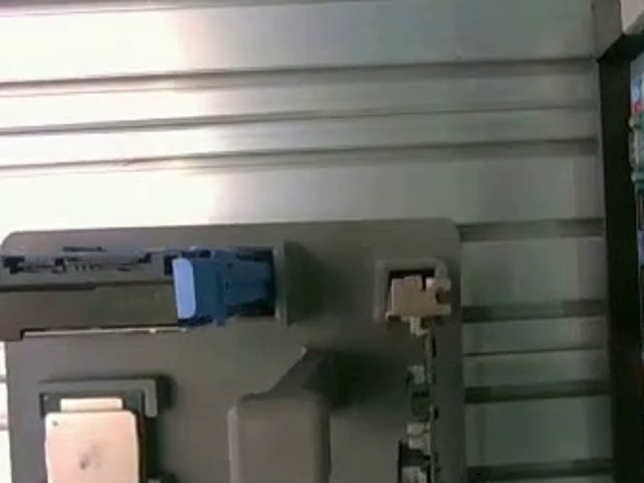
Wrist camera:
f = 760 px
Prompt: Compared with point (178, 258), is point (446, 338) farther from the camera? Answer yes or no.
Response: yes

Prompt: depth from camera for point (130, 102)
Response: 0.384 m

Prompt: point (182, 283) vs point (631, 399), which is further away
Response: point (631, 399)

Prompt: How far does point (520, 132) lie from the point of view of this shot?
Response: 0.363 m

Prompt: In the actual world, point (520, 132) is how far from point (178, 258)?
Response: 0.207 m

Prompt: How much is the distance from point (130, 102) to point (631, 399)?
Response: 0.281 m

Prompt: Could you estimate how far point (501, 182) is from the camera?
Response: 0.363 m

